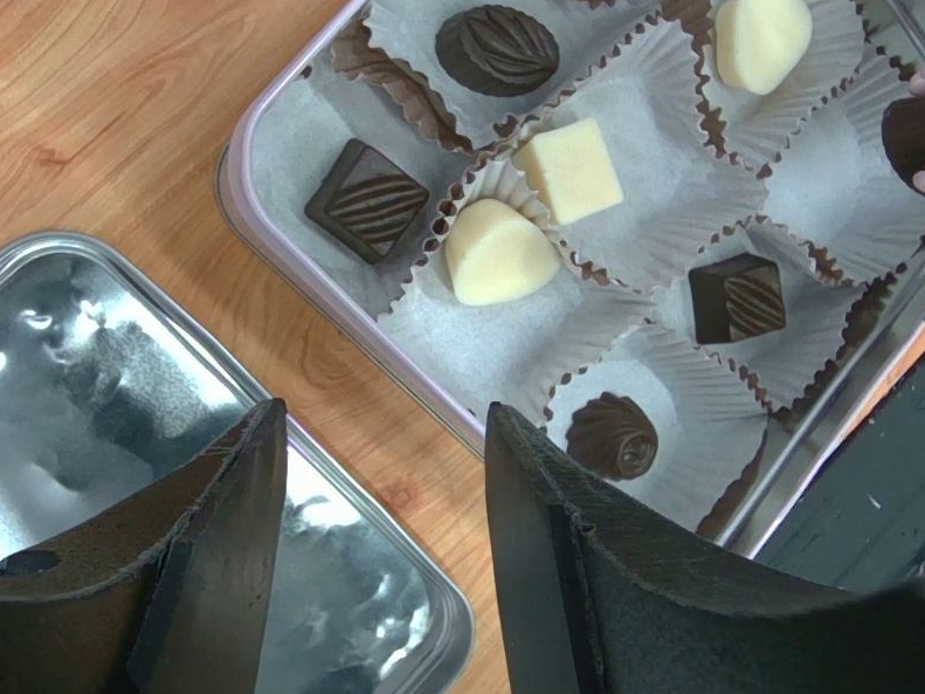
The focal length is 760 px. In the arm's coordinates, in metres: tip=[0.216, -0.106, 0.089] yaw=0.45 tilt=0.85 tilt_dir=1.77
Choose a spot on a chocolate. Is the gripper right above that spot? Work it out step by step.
Chocolate: at (496, 45)
Going straight down, the gripper lands at: (313, 374)
Error right in the image ≈ 0.050 m
Error up in the image ≈ 0.096 m
Image right, in the arm's axes = (cos(yaw), sin(yaw)) = (cos(0.45), sin(0.45)) = (0.900, 0.435)
Image up, in the arm's axes = (-sin(yaw), cos(yaw)) = (-0.435, 0.900)
Move = error right * image right + error up * image up = 0.050 * (0.900, 0.435) + 0.096 * (-0.435, 0.900) = (0.003, 0.108) m
Target = tip + move = (0.216, -0.106) + (0.003, 0.108) = (0.219, 0.002) m
Length of the move = sqrt(0.003^2 + 0.108^2) = 0.108 m
Lined up (within 0.02 m)? 0.108 >= 0.02, so no
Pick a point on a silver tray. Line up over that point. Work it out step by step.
Silver tray: at (54, 387)
Going straight down, the gripper lands at: (313, 374)
Error right in the image ≈ -0.072 m
Error up in the image ≈ -0.002 m
Image right, in the arm's axes = (cos(yaw), sin(yaw)) = (cos(0.45), sin(0.45)) = (0.900, 0.435)
Image up, in the arm's axes = (-sin(yaw), cos(yaw)) = (-0.435, 0.900)
Move = error right * image right + error up * image up = -0.072 * (0.900, 0.435) + (-0.002) * (-0.435, 0.900) = (-0.064, -0.033) m
Target = tip + move = (0.216, -0.106) + (-0.064, -0.033) = (0.152, -0.139) m
Length of the move = sqrt((-0.064)^2 + (-0.033)^2) = 0.072 m
Lined up before moving (within 0.02 m)? 0.072 >= 0.02, so no
